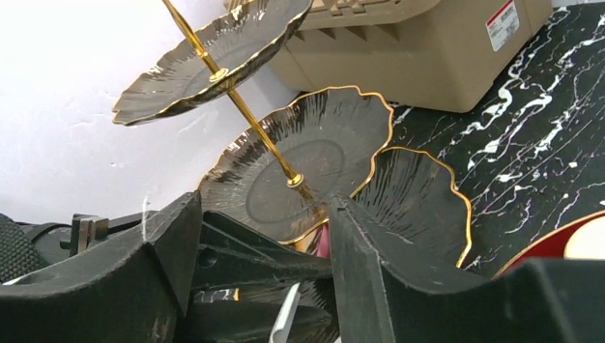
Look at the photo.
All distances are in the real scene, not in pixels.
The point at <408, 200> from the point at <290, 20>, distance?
I get 247 millimetres.
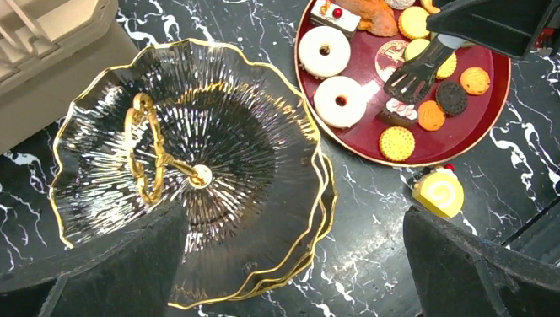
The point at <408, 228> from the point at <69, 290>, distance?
I get 114 millimetres.
